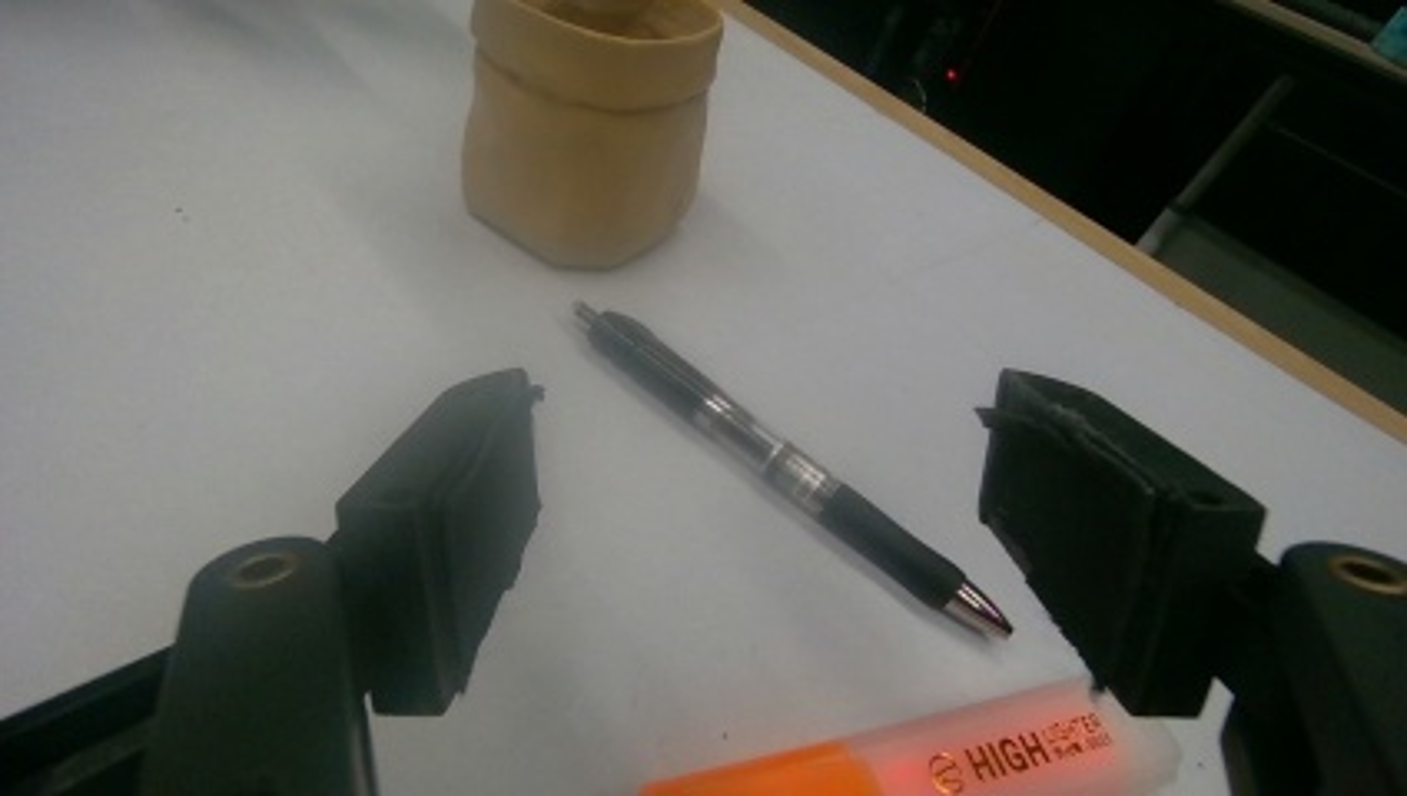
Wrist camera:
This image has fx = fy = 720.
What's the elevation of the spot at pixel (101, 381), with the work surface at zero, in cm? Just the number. 0.0
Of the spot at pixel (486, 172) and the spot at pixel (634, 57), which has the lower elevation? spot at pixel (486, 172)
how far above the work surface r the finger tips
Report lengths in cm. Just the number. 6.7
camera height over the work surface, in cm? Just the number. 14.4
